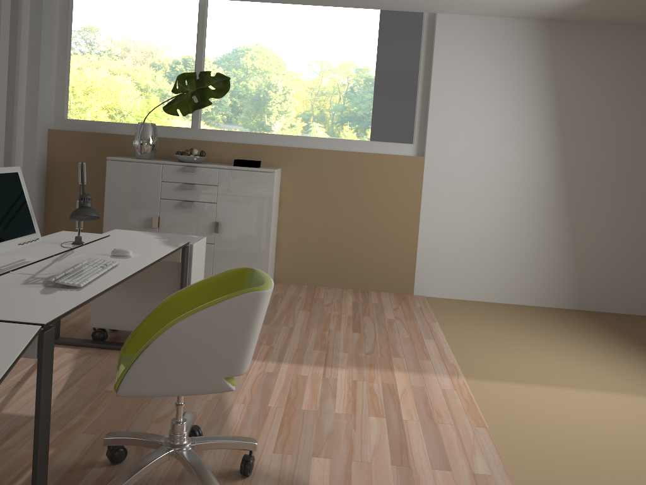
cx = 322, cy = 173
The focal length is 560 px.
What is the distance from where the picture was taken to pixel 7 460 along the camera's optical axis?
7.25 feet

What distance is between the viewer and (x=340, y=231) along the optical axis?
207 inches

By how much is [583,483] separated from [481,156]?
3.17 metres

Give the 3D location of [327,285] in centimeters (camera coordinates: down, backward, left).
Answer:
(106, -528, -4)

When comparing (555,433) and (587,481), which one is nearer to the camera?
(587,481)

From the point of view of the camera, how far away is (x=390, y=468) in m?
2.35

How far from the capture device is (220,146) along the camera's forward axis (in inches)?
207

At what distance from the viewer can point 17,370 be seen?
119 inches

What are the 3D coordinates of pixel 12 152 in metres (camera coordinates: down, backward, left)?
(-0.19, -5.05, 2.83)

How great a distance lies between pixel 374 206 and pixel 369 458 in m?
2.97

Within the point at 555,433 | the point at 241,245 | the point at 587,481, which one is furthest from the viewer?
the point at 241,245

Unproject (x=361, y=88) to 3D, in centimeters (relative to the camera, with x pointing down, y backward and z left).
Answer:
(-81, -528, -36)

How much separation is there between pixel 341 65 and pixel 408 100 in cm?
72

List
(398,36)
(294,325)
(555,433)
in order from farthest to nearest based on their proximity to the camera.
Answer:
(398,36)
(294,325)
(555,433)

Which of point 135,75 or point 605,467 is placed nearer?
point 605,467

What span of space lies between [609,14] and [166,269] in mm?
4128

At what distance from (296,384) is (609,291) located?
136 inches

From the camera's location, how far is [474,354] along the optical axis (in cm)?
379

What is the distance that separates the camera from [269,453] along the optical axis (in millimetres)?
2399

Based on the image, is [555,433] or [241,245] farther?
[241,245]

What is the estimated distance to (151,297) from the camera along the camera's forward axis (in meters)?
3.44

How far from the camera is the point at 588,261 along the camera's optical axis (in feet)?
16.8

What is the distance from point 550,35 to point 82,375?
4592 mm
